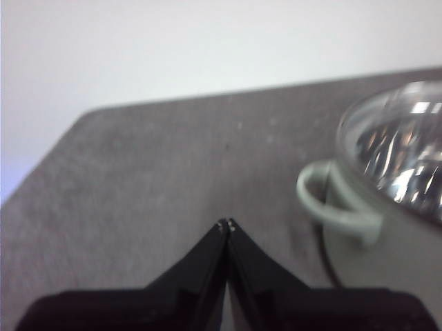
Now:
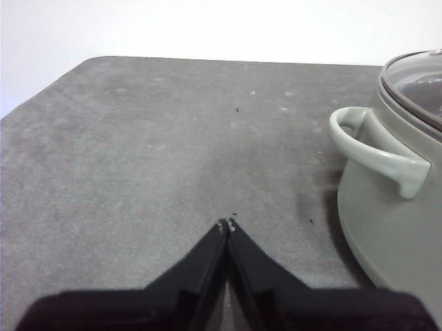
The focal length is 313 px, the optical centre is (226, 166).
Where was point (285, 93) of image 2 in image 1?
[270, 122]
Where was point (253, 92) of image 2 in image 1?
[240, 125]
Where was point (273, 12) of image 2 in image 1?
[248, 45]
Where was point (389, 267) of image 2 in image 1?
hidden
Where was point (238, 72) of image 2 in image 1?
[224, 105]
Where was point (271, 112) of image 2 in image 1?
[259, 144]
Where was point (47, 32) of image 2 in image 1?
[42, 95]
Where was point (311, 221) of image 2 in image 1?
[304, 252]
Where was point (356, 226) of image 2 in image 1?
[340, 259]
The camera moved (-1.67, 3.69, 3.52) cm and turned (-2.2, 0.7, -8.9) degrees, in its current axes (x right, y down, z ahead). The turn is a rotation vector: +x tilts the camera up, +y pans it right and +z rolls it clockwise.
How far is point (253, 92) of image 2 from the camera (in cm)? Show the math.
Same point in image 1: (240, 125)
Lens distortion: small
With the camera's turn undone = (240, 125) rotated by (2.2, -0.7, 8.9) degrees = (243, 115)
Shift in y = 115 − 92 = 23 px
Pixels from centre = 115 − 166 = -51 px
Depth = (focal length × move down − pixels from centre × move ahead) ÷ shift = (313 × 3.69 − (-51) × 3.52) ÷ 23 = (1154.97 − (-179.52)) ÷ 23 = 1334.49 ÷ 23 = 58.0 cm
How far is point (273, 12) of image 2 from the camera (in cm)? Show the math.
Same point in image 1: (248, 45)
Lens distortion: small
With the camera's turn undone = (248, 45) rotated by (2.2, -0.7, 8.9) degrees = (264, 36)
Shift in y = 36 − 12 = 24 px
Pixels from centre = 36 − 166 = -130 px
Depth = (focal length × move down − pixels from centre × move ahead) ÷ shift = (313 × 3.69 − (-130) × 3.52) ÷ 24 = (1154.97 − (-457.6)) ÷ 24 = 1612.57 ÷ 24 = 67.2 cm
